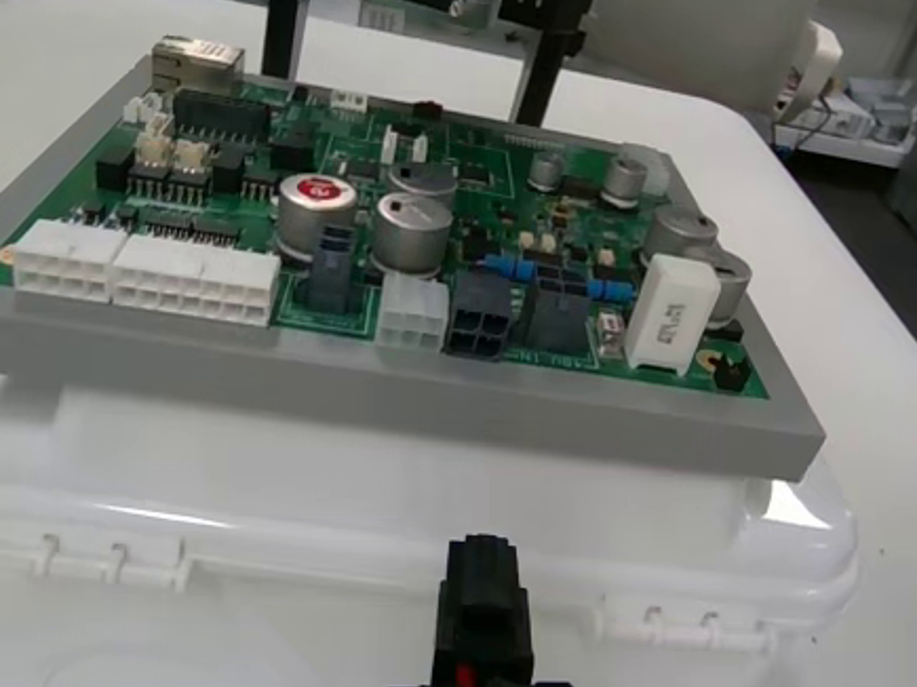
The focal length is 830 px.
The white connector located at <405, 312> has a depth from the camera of 17.2 cm.
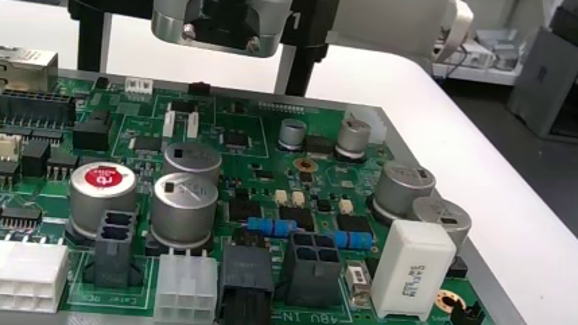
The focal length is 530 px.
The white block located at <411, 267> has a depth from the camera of 12.9 cm.
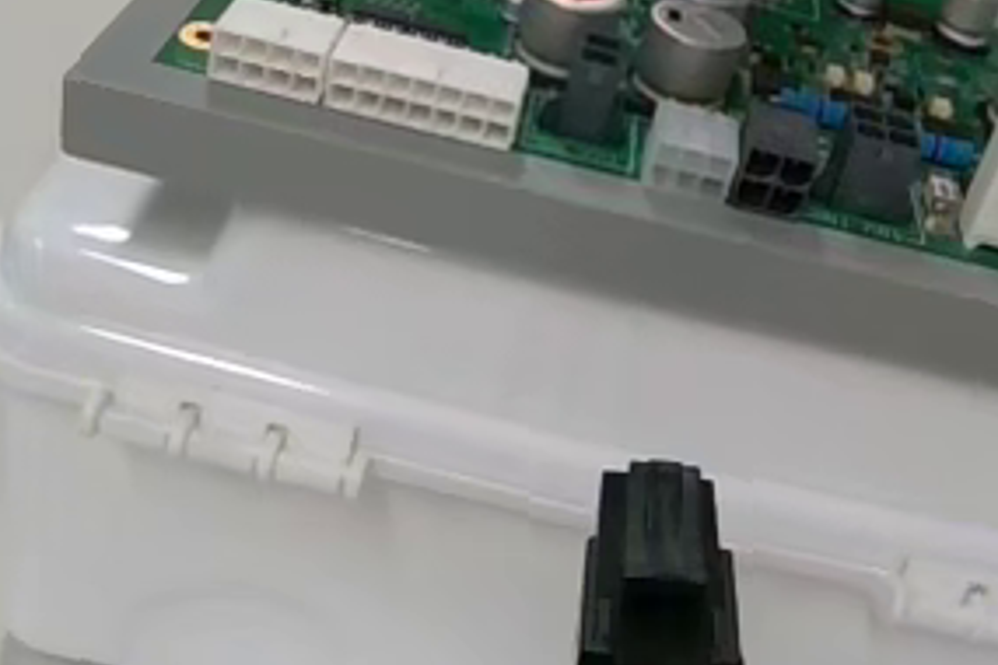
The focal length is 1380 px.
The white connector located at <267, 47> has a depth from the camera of 22.2 cm.
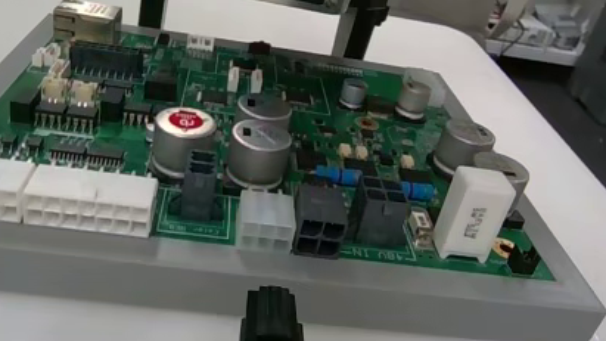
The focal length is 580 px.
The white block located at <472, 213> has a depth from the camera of 15.4 cm.
